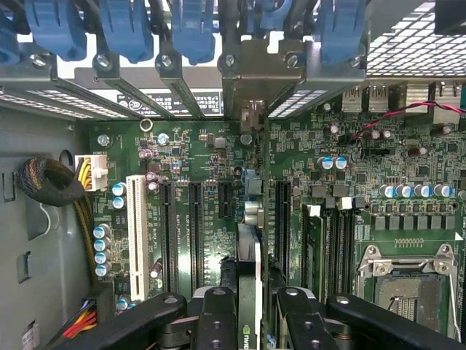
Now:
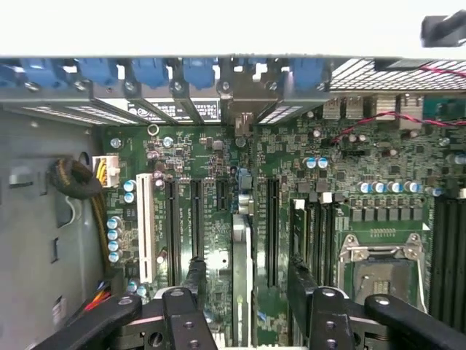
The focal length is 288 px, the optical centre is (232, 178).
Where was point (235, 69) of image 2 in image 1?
[242, 38]
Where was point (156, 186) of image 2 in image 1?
[149, 189]
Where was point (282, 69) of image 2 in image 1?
[304, 39]
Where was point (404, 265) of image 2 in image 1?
[434, 280]
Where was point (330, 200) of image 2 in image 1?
[349, 206]
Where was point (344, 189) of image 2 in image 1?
[364, 194]
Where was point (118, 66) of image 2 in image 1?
[87, 34]
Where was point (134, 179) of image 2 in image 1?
[124, 181]
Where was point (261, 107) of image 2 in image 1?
[273, 93]
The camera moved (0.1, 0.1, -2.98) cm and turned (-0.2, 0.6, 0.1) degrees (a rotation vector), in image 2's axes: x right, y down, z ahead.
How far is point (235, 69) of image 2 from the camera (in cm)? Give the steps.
Same point in image 1: (242, 38)
Lens distortion: small
Without the rotation = (242, 38) rotated by (0.2, -0.6, -0.1) degrees = (239, 37)
Disparity in y = 37 - 69 = -32 px
Pixels from centre = 37 - 178 = -141 px
Depth = (focal length * move down - pixels from centre * move ahead) / disparity = (288 * 0.1 - (-141) * (-2.98)) / (-32) = (28.8 - 420.18) / (-32) = -391.38 / (-32) = 12.2 cm
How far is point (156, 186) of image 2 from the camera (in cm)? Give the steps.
Same point in image 1: (149, 189)
Lens distortion: small
Without the rotation = (149, 189) rotated by (0.2, -0.6, -0.1) degrees = (146, 188)
Disparity in x = 146 - 156 = -10 px
Pixels from centre = 146 - 232 = -86 px
Depth = (focal length * move right - pixels from centre * move ahead) / disparity = (288 * 0.1 - (-86) * (-2.98)) / (-10) = (28.8 - 256.28) / (-10) = -227.48 / (-10) = 22.7 cm
